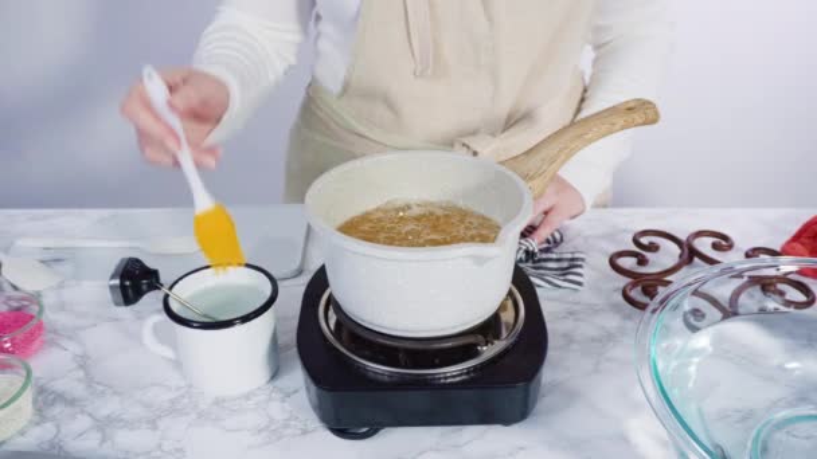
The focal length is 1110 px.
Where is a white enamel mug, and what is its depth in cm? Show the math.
Location: (222, 338)
Opposite edges: (143, 329), (276, 334)
Size in pixels = √((276 - 143)² + (334 - 329)²) = 133 px
True size ≈ 10.5 cm
Distance from the camera = focal length · true size / size in pixels = 1110 · 10.5 / 133 = 87.6 cm
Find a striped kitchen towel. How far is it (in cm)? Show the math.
Location: (550, 262)
Opposite edges: (519, 243), (583, 283)
Size in pixels = √((583 - 519)² + (283 - 243)²) = 75 px
True size ≈ 7.1 cm
Distance from the camera = focal length · true size / size in pixels = 1110 · 7.1 / 75 = 105.1 cm
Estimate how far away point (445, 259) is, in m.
0.786
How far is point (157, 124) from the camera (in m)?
0.892
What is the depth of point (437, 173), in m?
0.915
